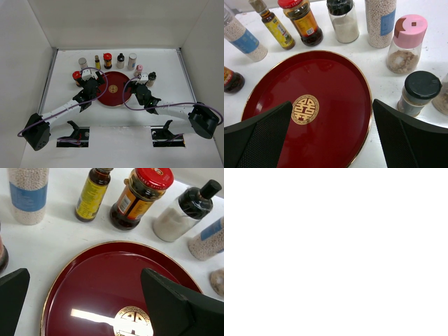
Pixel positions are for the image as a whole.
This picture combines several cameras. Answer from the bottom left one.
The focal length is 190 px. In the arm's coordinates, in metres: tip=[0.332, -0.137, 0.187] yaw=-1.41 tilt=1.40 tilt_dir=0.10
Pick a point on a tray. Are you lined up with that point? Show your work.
Tray: pixel (99, 308)
Spot straight below the gripper: (54, 314)
Offset right in the image ≈ 0.071 m
Offset up in the image ≈ 0.014 m
Image right, in the arm's axes = (cos(yaw), sin(yaw)) = (cos(-1.41), sin(-1.41)) = (0.160, -0.987)
Image up, in the arm's axes = (-sin(yaw), cos(yaw)) = (0.987, 0.160)
Move = offset right * image right + offset up * image up = 0.071 * (0.160, -0.987) + 0.014 * (0.987, 0.160) = (0.025, -0.068) m
Goal = tip + move = (0.332, -0.137) + (0.025, -0.068) = (0.357, -0.205) m
Length of the move = sqrt(0.025^2 + (-0.068)^2) = 0.072 m
Lined up (within 0.02 m)? 0.072 >= 0.02, so no
